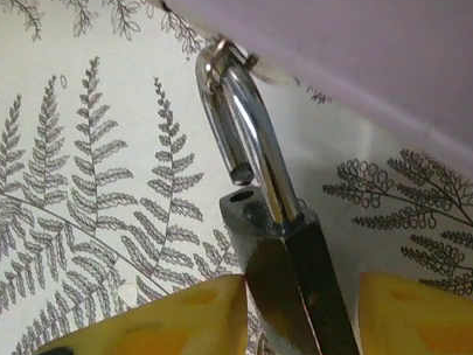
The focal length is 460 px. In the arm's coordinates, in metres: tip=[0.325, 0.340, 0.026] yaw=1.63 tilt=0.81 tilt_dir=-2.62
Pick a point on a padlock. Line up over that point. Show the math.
Padlock: pixel (292, 280)
Spot straight below the gripper: (303, 296)
Error right in the picture ~ 0.003 m
Error up in the picture ~ 0.004 m
Picture right, in the arm's axes = (cos(yaw), sin(yaw)) = (cos(1.63), sin(1.63)) = (-0.059, 0.998)
Picture up, in the arm's axes = (-sin(yaw), cos(yaw)) = (-0.998, -0.059)
Move = error right * picture right + error up * picture up = 0.003 * (-0.059, 0.998) + 0.004 * (-0.998, -0.059) = (-0.004, 0.003) m
Target = tip + move = (0.325, 0.340) + (-0.004, 0.003) = (0.321, 0.343) m
Distance to move = sqrt((-0.004)**2 + 0.003**2) = 0.005 m
Lined up before the move (within 0.02 m)? 0.005 < 0.02, so yes
